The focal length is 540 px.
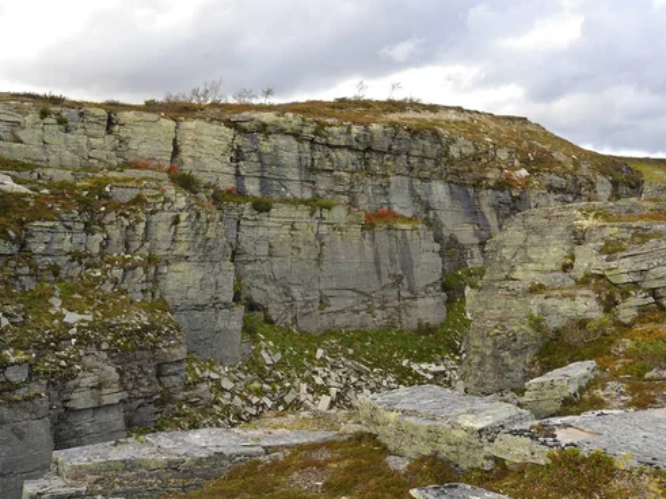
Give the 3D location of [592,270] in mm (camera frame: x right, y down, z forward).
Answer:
(10249, 829, 20840)

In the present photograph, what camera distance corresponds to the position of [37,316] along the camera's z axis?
2081cm

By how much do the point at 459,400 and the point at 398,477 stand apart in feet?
9.74

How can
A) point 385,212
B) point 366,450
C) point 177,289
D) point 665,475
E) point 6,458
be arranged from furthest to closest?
point 385,212, point 177,289, point 6,458, point 366,450, point 665,475

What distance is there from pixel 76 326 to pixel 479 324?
15747mm

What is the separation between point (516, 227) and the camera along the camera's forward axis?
25.0 m

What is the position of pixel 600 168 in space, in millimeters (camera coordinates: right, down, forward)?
(27252, -8236, 53649)

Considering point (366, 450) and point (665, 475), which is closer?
point (665, 475)

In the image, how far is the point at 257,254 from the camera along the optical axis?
105 ft

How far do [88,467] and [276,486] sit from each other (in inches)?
210

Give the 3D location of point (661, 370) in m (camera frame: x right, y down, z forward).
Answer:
(9.38, 3.47, 14.98)

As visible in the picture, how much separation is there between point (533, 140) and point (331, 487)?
5008cm

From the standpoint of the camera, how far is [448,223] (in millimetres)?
40809

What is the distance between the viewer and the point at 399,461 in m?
12.5

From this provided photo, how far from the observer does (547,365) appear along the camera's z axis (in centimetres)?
1899

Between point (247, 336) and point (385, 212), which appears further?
point (385, 212)

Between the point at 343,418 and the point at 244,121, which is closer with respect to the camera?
the point at 343,418

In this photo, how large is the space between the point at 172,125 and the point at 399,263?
16.8 m

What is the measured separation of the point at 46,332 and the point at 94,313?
2.14m

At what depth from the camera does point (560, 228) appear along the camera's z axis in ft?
77.9

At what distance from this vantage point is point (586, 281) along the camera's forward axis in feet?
68.1

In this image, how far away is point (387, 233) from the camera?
3618 cm

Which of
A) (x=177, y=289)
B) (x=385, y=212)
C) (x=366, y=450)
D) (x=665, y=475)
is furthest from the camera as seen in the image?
(x=385, y=212)
